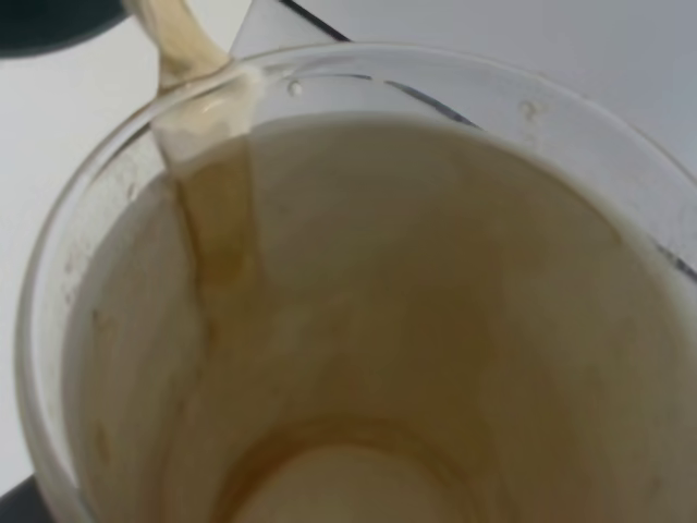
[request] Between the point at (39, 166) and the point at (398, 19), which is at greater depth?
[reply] The point at (398, 19).
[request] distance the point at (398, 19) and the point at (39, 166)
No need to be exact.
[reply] 20 cm.
